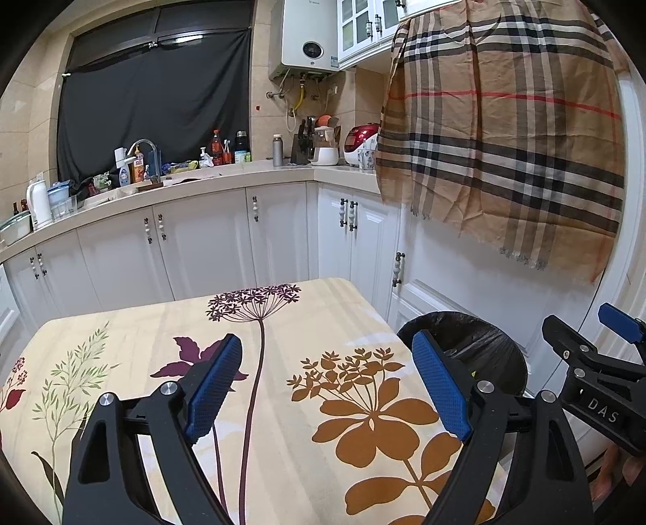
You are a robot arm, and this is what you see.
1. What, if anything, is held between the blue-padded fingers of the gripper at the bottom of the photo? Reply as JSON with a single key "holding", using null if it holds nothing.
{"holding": null}
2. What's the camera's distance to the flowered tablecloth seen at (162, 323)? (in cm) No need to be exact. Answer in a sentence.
I'd say 34 centimeters.
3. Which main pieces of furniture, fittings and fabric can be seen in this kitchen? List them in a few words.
Table, white cabinets, countertop, faucet, water heater, plaid cloth, black window covering, trash bin
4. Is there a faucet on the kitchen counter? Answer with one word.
Yes
